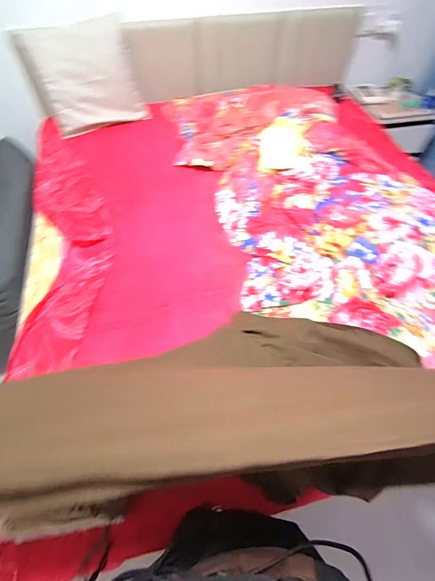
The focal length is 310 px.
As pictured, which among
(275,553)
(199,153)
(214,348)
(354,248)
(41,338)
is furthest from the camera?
(199,153)

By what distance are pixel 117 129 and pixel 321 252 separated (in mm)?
1230

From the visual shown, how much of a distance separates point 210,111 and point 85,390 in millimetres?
1418

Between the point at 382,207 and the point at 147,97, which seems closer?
the point at 382,207

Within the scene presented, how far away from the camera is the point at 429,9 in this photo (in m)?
1.664

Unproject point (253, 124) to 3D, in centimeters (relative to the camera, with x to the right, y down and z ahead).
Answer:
(17.1, -78.9, 146.4)

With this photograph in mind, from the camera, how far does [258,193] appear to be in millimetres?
1253

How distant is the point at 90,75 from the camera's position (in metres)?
1.445

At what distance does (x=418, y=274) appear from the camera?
957 millimetres

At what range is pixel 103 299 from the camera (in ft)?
3.427

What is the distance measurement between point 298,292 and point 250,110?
991 mm

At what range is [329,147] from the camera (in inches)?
49.52

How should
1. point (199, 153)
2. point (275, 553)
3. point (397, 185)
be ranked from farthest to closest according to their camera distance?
1. point (199, 153)
2. point (397, 185)
3. point (275, 553)

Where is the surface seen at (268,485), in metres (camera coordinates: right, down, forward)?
(0.122, 0.462, 0.730)

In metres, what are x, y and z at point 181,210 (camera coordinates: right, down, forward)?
(-0.151, -0.331, 1.275)

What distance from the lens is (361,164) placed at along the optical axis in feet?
4.079

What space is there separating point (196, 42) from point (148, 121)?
17.85 inches

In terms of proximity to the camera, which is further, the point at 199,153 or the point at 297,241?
the point at 199,153

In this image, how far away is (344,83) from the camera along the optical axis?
186.3 centimetres

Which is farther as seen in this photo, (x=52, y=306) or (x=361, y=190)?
(x=361, y=190)

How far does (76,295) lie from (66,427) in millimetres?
610

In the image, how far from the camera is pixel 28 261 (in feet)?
3.774

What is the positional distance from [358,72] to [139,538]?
7.890ft
